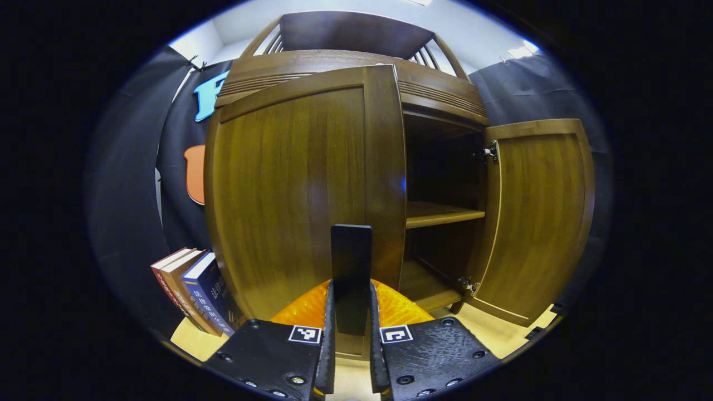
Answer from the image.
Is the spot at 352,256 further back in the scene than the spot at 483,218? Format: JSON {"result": false}
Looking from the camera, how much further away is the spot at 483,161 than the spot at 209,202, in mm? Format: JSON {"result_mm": 118}
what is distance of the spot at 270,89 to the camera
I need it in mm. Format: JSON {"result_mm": 140}
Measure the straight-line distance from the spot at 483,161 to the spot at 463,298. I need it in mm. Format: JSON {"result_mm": 393}
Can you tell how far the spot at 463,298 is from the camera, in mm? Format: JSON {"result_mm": 346}
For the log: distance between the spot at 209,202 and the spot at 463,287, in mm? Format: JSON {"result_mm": 569}
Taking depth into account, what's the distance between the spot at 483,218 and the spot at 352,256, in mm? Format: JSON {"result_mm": 344}
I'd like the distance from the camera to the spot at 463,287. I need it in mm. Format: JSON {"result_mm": 354}
